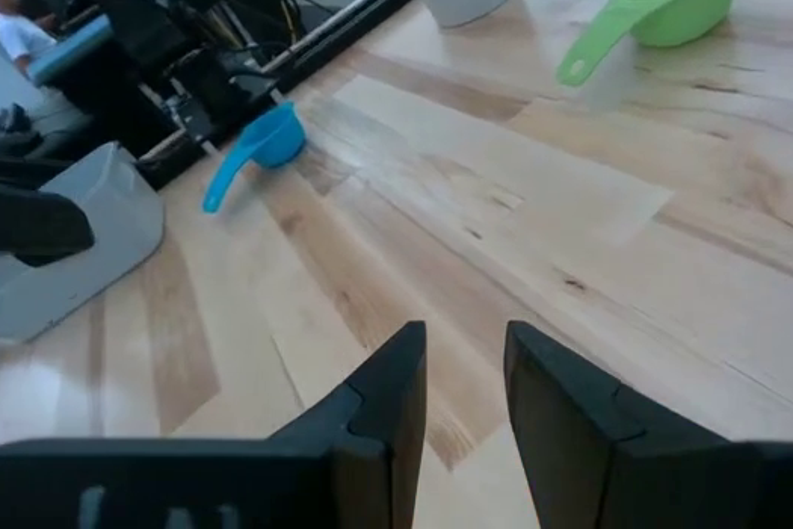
Would a student be correct in claiming the camera is closer to the light blue cup at pixel 272,138 than to the green cup at pixel 668,14?
no
If something were placed exactly halfway between the light blue cup at pixel 272,138 and the green cup at pixel 668,14, would it appear to the left of the light blue cup at pixel 272,138?
no
If detections are sorted by top-left-origin y in ascending order, which comes first, the green cup at pixel 668,14 or the light blue cup at pixel 272,138?
the green cup
After turning the picture upside down, would the green cup at pixel 668,14 end up nearer the bottom edge than the light blue cup at pixel 272,138?
yes
To keep clear of the light blue cup at pixel 272,138, which way should the gripper head, right or left, from the camera's view?
right
If the true camera distance of the green cup at pixel 668,14 were mistakenly recorded as the distance of the light blue cup at pixel 272,138, would the recorded value for the light blue cup at pixel 272,138 be too high or too low?
too low
